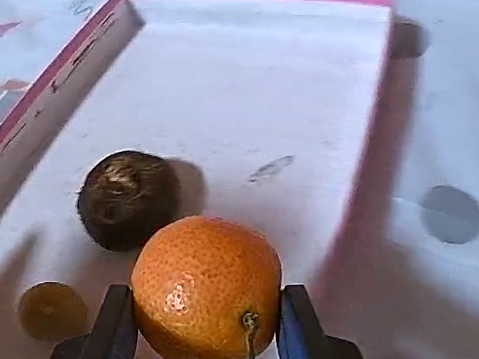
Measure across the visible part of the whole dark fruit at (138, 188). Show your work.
Physical size ≈ 4.7 cm
Edge pixels: (86, 230), (169, 164)
Size in pixels = √((169 - 86)² + (230 - 164)²) = 106 px
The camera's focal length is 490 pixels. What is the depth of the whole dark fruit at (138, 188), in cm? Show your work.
Distance = focal length · physical size / size in pixels = 490 · 4.7 / 106 = 21.7 cm
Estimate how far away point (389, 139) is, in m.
0.223
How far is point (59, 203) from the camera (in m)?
0.248
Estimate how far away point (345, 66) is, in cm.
26.1
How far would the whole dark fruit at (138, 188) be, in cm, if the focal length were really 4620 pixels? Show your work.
Distance = focal length · physical size / size in pixels = 4620 · 4.7 / 106 = 204.8 cm
